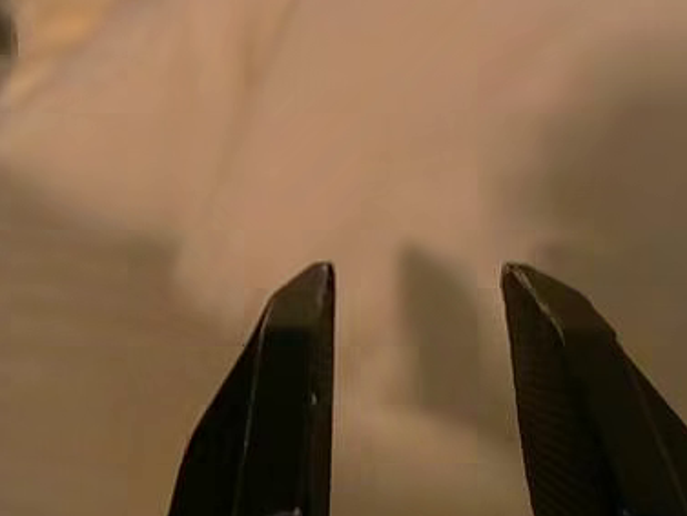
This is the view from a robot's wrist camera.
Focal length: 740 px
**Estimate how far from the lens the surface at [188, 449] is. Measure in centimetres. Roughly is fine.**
Around 8 cm

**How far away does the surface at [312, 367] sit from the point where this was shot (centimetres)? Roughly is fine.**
Around 8 cm

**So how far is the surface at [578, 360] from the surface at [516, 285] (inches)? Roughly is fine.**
Around 1 in

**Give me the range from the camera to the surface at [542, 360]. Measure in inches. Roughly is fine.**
Around 4 in

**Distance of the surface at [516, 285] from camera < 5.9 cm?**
No

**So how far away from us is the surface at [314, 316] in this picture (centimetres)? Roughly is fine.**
Around 9 cm

